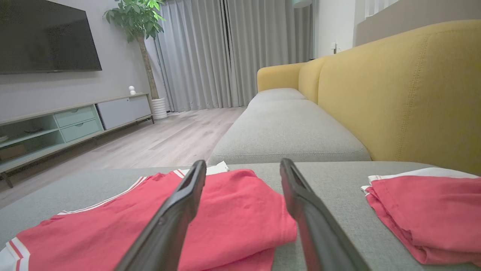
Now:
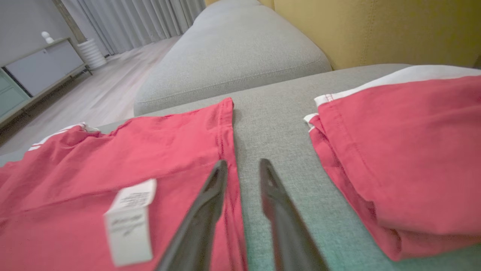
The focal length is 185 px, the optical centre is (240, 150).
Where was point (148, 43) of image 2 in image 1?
[203, 109]
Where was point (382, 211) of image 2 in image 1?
[415, 234]
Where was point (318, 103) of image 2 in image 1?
[370, 179]
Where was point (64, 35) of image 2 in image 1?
[144, 91]
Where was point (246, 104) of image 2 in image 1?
[315, 172]
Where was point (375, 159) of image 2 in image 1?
[410, 214]
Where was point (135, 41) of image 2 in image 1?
[193, 105]
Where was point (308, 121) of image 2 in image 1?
[364, 189]
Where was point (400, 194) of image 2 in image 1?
[425, 231]
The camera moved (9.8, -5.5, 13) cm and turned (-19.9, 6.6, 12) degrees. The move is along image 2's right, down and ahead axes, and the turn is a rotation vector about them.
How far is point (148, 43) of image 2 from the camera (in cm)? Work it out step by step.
Same point in image 1: (203, 109)
Lens distortion: small
Corrected for the turn = (203, 109) rotated by (19.9, -6.6, -12) degrees = (156, 44)
Shift in x = 156 − 148 = 8 px, too small to triangulate
Depth ≈ 321.2 cm
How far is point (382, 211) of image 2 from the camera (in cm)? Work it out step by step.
Same point in image 1: (415, 234)
Lens distortion: too large to triangulate
Depth ≈ 10.2 cm
